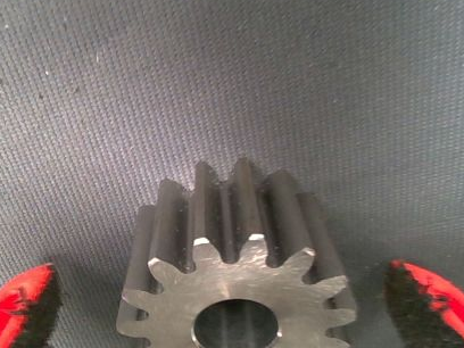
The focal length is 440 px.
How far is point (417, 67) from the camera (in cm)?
7.5
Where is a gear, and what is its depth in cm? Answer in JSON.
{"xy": [200, 322], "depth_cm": 8.5}
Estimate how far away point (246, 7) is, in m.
0.07
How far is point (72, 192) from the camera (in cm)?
9.0
